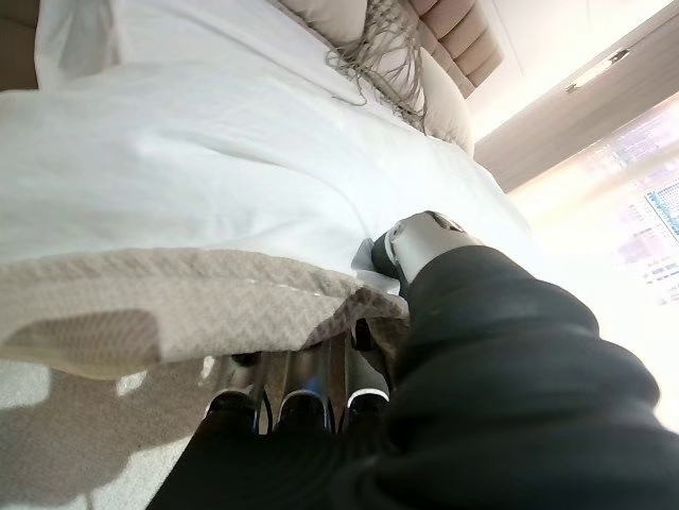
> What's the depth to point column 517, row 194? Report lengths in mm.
2229 mm, roughly.
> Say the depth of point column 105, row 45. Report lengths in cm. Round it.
Point column 105, row 45 sits about 31 cm away.
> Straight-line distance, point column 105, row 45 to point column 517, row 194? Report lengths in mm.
About 2451 mm.
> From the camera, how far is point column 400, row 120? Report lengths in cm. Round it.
It's about 95 cm away.
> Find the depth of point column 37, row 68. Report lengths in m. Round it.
About 0.34 m from the camera.
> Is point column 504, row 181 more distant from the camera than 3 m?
No
